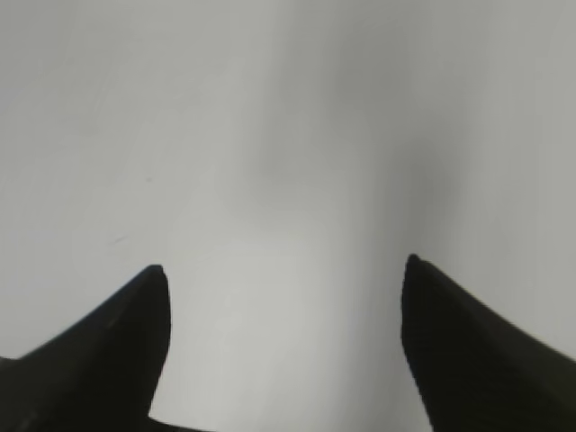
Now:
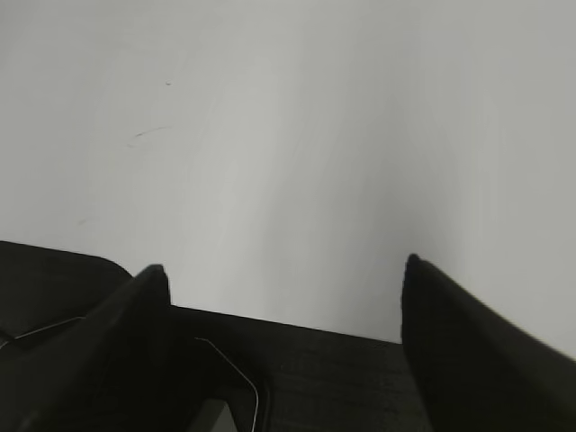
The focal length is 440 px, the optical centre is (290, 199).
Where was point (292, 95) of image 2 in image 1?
[290, 209]
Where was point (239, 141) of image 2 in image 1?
[232, 262]
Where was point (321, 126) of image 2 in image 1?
[323, 246]
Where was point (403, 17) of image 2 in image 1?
[423, 113]
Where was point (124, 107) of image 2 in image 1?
[103, 221]
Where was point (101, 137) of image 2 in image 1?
[79, 256]
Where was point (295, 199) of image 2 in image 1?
[293, 328]
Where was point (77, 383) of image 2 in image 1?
on the gripper
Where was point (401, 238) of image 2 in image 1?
[405, 372]
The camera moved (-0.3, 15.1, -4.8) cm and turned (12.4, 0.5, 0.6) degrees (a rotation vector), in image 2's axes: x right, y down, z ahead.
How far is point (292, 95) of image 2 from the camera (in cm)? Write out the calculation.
Same point in image 1: (290, 209)
Lens distortion: small
Corrected for the turn = (290, 209) rotated by (-12.4, -0.5, -0.6) degrees = (287, 306)
Parallax in y = 306 − 95 = 211 px
Pixels from centre = 306 − 199 = 107 px
Depth = (focal length × move down − pixels from centre × move ahead) ÷ parallax = (440 × 15.1 − 107 × (-4.8)) ÷ 211 = (6644 − (-513.6)) ÷ 211 = 7157.6 ÷ 211 = 33.9 cm
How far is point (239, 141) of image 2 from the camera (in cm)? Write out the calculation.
Same point in image 1: (232, 262)
Lens distortion: small
Corrected for the turn = (232, 262) rotated by (-12.4, -0.5, -0.6) degrees = (226, 365)
Parallax in y = 365 − 141 = 224 px
Pixels from centre = 365 − 199 = 166 px
Depth = (focal length × move down − pixels from centre × move ahead) ÷ parallax = (440 × 15.1 − 166 × (-4.8)) ÷ 224 = (6644 − (-796.8)) ÷ 224 = 7440.8 ÷ 224 = 33.2 cm
